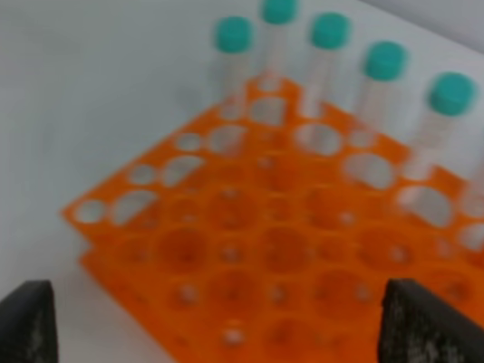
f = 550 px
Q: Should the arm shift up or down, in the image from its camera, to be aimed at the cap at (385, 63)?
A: up
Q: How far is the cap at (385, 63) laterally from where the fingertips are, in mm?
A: right: 95
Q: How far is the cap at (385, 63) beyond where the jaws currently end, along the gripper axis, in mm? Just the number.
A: 177
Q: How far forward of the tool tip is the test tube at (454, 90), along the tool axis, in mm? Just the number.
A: 160
